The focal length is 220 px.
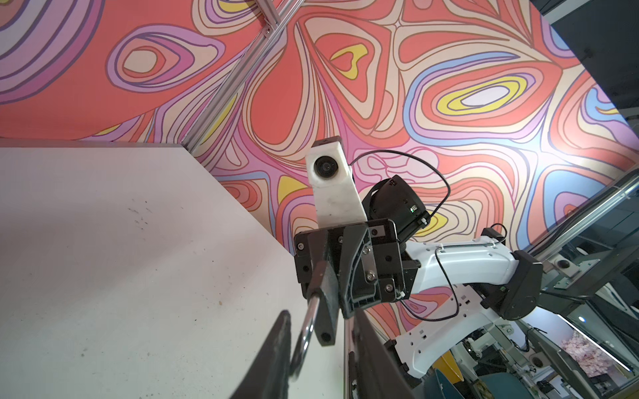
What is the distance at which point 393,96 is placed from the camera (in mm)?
665

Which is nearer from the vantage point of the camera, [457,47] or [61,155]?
[61,155]

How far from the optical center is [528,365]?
72.8cm

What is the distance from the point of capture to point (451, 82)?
64.1 cm

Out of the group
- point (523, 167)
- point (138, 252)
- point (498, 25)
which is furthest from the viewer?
point (523, 167)

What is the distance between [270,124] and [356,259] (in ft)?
2.10

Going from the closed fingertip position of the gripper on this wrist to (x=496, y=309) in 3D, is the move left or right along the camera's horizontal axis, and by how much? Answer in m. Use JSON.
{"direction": "right", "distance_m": 0.299}

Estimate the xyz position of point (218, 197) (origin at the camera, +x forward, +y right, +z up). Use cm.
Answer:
(64.3, -29.6, -0.5)

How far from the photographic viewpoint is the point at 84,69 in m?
0.38

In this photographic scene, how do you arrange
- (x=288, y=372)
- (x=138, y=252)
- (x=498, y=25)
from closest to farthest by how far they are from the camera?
(x=288, y=372)
(x=138, y=252)
(x=498, y=25)

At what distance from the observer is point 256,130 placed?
73.0cm

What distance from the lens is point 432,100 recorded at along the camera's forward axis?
65.5cm

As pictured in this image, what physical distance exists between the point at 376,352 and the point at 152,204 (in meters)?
0.53

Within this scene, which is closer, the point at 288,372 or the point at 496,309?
the point at 288,372

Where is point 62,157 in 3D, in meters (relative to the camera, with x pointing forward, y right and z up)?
(0.384, -0.446, 0.061)

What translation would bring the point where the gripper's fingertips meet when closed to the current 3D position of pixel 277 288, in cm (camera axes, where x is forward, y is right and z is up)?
(46.7, -11.1, -16.6)

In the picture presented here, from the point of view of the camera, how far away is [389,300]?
7.87 inches

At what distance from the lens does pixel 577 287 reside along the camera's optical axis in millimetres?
575

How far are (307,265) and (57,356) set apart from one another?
0.28 metres

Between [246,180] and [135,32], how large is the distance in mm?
433

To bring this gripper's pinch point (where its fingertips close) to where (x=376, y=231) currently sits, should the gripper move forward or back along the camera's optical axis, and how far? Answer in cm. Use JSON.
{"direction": "forward", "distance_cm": 12.2}

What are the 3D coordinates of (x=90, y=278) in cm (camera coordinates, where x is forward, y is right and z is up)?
(29.5, -30.7, -10.2)

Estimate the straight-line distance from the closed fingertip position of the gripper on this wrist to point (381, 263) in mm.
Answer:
127

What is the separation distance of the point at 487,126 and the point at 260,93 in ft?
2.26

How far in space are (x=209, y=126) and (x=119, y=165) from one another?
0.32 meters

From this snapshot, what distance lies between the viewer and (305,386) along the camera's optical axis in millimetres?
424

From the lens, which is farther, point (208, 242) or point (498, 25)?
point (498, 25)
